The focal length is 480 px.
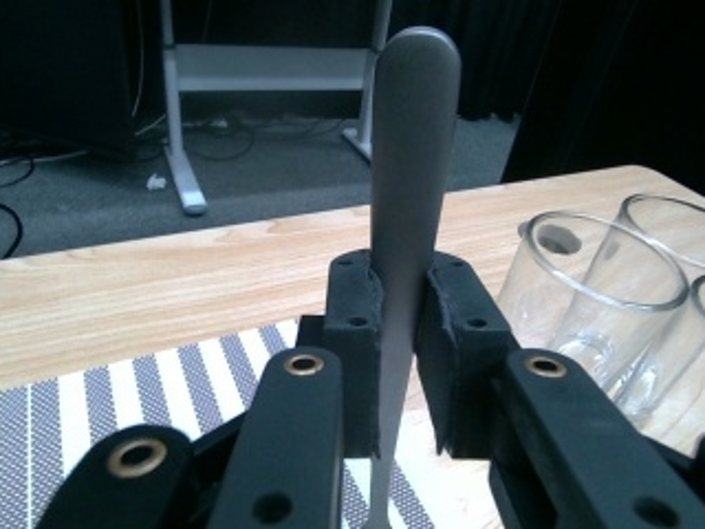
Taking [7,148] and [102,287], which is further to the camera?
[7,148]

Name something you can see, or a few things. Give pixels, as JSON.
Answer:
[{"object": "metal fork", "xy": [413, 133]}]

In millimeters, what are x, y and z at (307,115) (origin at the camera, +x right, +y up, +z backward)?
(-200, 658, -2118)

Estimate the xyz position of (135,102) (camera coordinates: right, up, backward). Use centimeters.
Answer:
(-75.8, 56.6, -166.0)

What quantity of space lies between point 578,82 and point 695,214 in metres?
1.245

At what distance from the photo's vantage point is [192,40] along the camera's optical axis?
64.79 inches

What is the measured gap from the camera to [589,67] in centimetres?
127.1

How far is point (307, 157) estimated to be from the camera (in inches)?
71.66

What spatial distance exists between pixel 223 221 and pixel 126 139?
358 mm

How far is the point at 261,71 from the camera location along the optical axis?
164.0 cm

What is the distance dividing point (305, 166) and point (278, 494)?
69.58 inches

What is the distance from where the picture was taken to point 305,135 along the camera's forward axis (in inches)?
77.61

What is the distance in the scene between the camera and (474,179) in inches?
74.83

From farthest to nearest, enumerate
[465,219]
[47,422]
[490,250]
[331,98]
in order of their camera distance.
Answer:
1. [331,98]
2. [465,219]
3. [490,250]
4. [47,422]

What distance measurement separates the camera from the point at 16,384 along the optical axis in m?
0.227

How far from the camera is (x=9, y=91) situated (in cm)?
136.3

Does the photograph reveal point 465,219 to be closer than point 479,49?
Yes

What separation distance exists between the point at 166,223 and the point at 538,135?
110.4 cm
